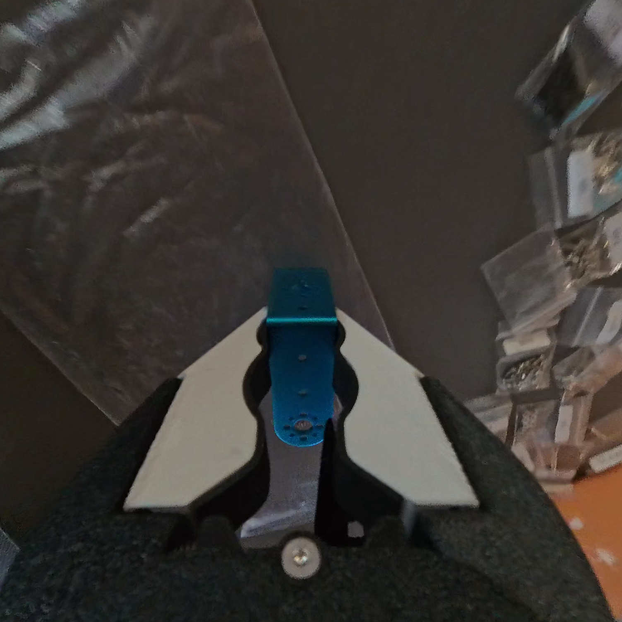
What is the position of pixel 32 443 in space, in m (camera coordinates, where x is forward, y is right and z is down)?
(0.196, -0.172, 0.083)

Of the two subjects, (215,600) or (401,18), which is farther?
(401,18)

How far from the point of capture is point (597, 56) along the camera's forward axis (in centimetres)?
17.1

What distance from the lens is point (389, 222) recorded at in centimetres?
18.6

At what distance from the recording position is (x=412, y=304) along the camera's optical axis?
20.4 centimetres

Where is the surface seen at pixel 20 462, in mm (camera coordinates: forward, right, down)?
(198, -184, 96)

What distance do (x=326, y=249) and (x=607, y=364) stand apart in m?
0.220

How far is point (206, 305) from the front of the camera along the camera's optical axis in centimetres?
18.5

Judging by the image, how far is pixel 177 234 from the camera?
0.171 metres

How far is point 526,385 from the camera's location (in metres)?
0.234

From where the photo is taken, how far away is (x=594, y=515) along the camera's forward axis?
249 mm

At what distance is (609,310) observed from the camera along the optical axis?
21.7cm

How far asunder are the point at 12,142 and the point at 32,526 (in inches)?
9.50

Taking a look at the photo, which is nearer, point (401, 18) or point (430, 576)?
point (430, 576)

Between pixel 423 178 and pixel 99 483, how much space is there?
0.608 ft

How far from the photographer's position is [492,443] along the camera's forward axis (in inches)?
2.87

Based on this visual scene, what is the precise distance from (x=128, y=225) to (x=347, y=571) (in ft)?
0.567

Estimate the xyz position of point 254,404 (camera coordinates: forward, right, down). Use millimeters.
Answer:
(94, -16, 27)

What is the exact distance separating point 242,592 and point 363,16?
0.200m
